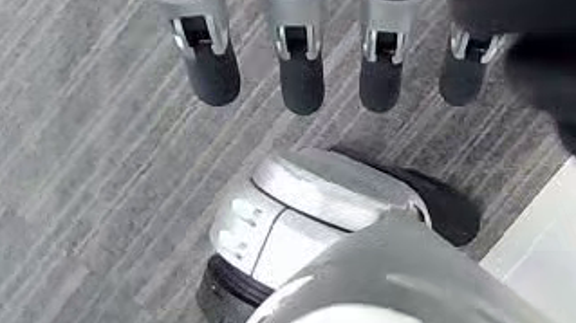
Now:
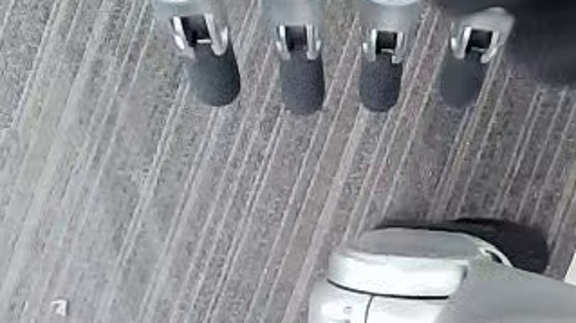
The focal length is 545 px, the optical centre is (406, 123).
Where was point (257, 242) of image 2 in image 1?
[206, 123]
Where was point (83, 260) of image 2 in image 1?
[25, 80]
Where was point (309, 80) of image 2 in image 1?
on the gripper
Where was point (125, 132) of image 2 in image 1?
out of view
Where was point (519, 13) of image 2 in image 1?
on the gripper
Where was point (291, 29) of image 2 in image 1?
on the gripper
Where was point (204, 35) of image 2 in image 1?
on the gripper
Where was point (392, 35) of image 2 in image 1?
on the gripper
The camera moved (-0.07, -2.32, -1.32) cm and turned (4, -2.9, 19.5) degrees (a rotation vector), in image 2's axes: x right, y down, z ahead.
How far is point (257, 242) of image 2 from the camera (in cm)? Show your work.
Match in image 1: (206, 123)
Lens distortion: small
Without the rotation = (206, 123) rotated by (-4, 2.9, -19.5) degrees = (253, 222)
Shift in y = 222 − 242 = -20 px
Pixels from centre = 222 − 123 = 99 px
Depth = (focal length × move down − pixels from centre × move ahead) / shift = (545 × (-2.32) − 99 × (-1.32)) / (-20) = (-1264.4 − (-130.68)) / (-20) = -1133.72 / (-20) = 56.7 cm
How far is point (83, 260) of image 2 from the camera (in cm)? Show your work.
Match in image 1: (25, 80)
Lens distortion: small
Without the rotation = (25, 80) rotated by (-4, 2.9, -19.5) degrees = (76, 240)
Shift in y = 240 − 260 = -20 px
Pixels from centre = 240 − 123 = 117 px
Depth = (focal length × move down − pixels from centre × move ahead) / shift = (545 × (-2.32) − 117 × (-1.32)) / (-20) = (-1264.4 − (-154.44)) / (-20) = -1109.96 / (-20) = 55.5 cm
